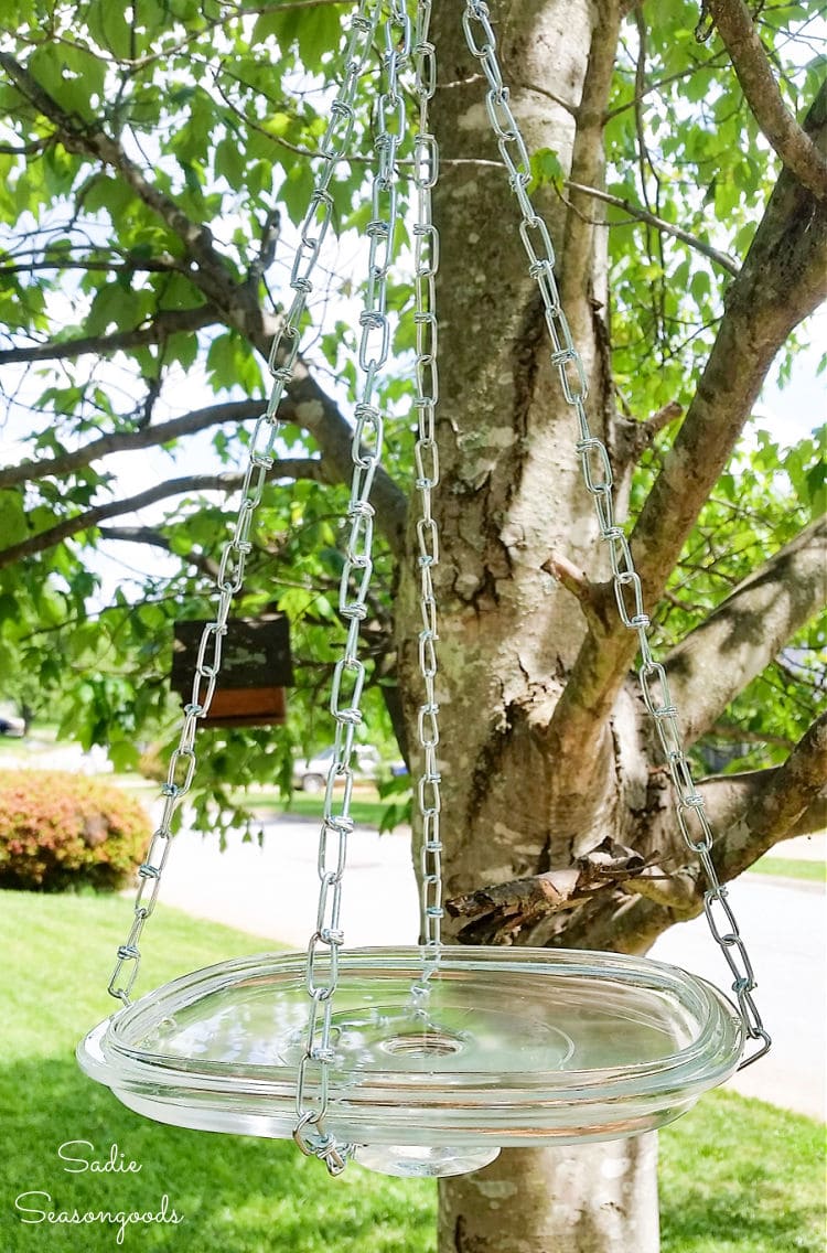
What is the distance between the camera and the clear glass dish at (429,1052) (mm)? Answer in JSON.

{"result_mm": 616}

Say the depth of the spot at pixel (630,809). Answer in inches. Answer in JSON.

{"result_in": 31.0}

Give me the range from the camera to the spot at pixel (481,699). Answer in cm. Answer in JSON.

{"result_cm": 77.8}

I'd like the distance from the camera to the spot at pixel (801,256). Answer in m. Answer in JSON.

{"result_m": 0.654}

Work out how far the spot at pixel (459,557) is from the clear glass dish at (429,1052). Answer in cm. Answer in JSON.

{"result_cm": 25.3}

